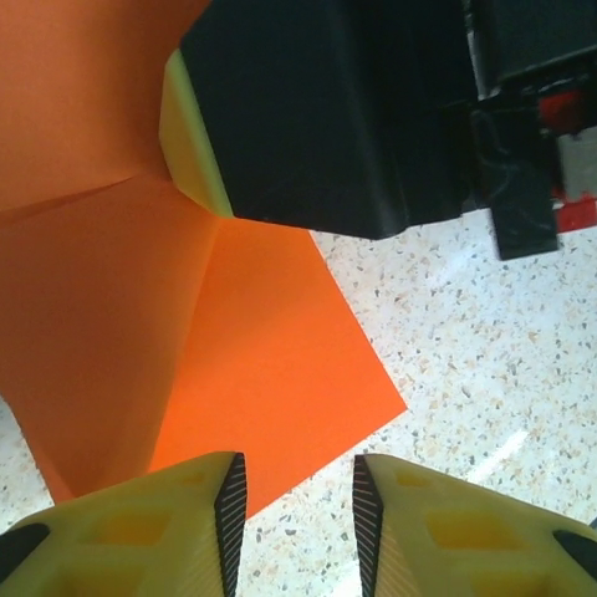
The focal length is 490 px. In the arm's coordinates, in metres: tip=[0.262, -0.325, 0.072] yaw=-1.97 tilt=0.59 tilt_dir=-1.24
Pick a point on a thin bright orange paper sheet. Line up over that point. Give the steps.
Thin bright orange paper sheet: at (107, 304)
Where the gripper would land: (209, 392)
Offset right in the image ≈ -0.030 m
Offset up in the image ≈ 0.029 m
Image right, in the arm's axes = (cos(yaw), sin(yaw)) = (cos(-1.97), sin(-1.97)) = (-0.389, -0.921)
Image up, in the arm's axes = (-sin(yaw), cos(yaw)) = (0.921, -0.389)
Move = offset right × image right + offset up × image up = -0.030 × (-0.389, -0.921) + 0.029 × (0.921, -0.389) = (0.038, 0.016) m
New position = tip + move = (0.262, -0.325) + (0.038, 0.016) = (0.300, -0.309) m
Distance to move = √(0.038² + 0.016²) = 0.041 m
Lined up before the move (within 0.02 m)? 0.041 ≥ 0.02, so no
